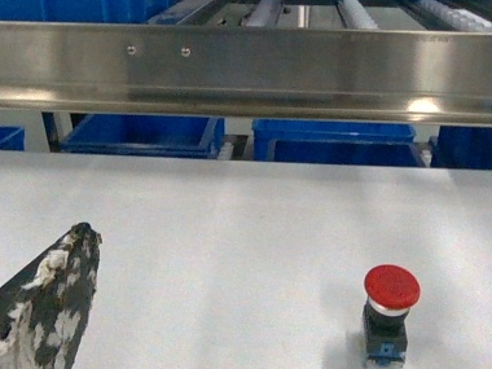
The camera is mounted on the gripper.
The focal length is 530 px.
Query: sideways move needed to align with the red mushroom-capped push-button at (x=389, y=313)? In cm, please. Number only. Positive means right.
Result: 7.0
Query: What forward advance puts the fingertips level with the red mushroom-capped push-button at (x=389, y=313)? In cm, please. Number only.
Result: 16.2
